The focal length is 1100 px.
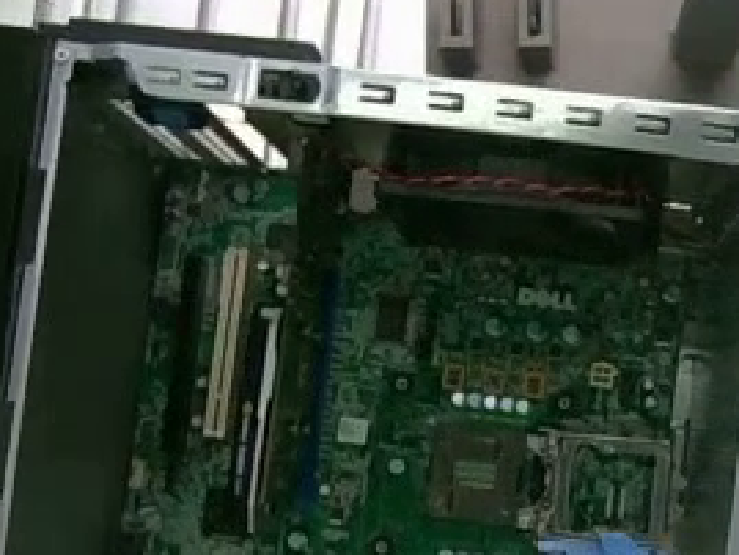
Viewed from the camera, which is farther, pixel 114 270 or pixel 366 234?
pixel 366 234

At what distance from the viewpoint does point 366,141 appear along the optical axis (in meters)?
0.380

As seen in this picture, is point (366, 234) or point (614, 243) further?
point (366, 234)

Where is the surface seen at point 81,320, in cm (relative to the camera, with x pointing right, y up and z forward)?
(-10.5, -1.7, 42.7)

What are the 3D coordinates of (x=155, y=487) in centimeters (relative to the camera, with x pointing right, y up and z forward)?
(-9.7, -9.7, 51.5)

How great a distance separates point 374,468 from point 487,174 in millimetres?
185

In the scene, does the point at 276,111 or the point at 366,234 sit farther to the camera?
the point at 366,234

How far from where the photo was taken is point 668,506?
1.480 feet

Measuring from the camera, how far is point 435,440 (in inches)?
19.51

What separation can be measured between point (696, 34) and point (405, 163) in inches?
7.49

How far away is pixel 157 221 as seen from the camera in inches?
20.77

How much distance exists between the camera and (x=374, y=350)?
1.666ft

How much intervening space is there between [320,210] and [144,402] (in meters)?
0.127

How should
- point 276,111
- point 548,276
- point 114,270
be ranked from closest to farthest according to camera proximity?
point 276,111 → point 114,270 → point 548,276

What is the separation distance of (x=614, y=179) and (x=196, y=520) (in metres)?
0.261

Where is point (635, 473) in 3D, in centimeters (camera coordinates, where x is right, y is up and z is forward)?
(11.9, -8.8, 47.7)

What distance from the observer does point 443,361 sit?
50.2cm

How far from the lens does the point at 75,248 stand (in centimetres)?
41.1

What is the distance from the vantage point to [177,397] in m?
0.515

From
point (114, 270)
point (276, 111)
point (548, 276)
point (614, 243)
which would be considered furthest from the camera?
point (548, 276)

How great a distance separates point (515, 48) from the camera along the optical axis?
1.742 feet

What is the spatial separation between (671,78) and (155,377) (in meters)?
0.280

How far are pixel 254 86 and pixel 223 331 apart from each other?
165mm
